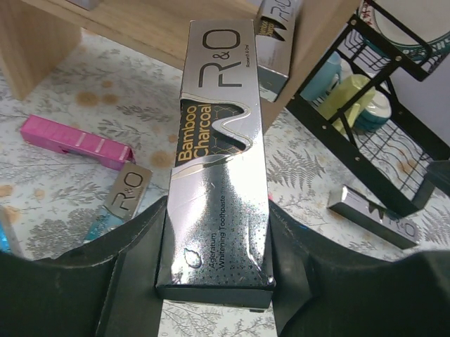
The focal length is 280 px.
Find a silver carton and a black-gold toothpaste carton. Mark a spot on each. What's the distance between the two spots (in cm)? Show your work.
Silver carton: pixel (401, 232), depth: about 53.1 cm
Black-gold toothpaste carton: pixel (216, 261), depth: about 11.1 cm
Gap in the image plane: about 36.5 cm
Depth gap = 53.1 - 11.1 = 42.0 cm
Distance = sqrt(gap in the image plane^2 + depth gap^2) = sqrt(36.5^2 + 42.0^2) = 55.6 cm
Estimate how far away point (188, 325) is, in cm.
37.9
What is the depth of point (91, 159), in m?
0.454
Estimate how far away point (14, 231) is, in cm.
37.0
